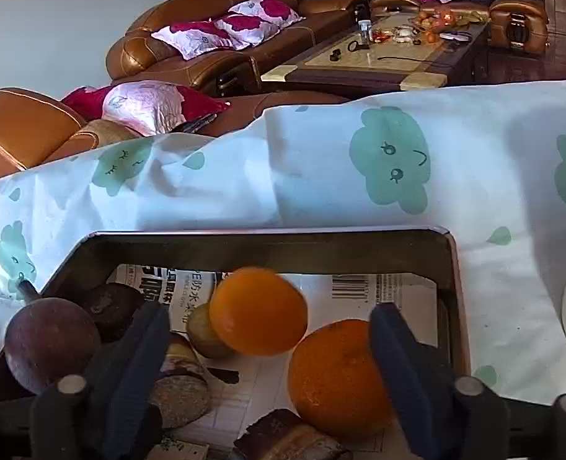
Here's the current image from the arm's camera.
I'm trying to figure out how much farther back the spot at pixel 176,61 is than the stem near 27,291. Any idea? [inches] Depth difference is 74.8 inches.
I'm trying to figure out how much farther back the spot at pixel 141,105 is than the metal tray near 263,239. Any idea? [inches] Depth difference is 40.4 inches.
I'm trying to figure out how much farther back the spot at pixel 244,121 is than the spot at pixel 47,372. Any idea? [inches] Depth difference is 47.4 inches.
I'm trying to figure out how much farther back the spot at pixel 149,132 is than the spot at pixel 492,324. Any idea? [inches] Depth difference is 40.3 inches.
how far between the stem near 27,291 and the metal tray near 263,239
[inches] 5.0 inches or so.
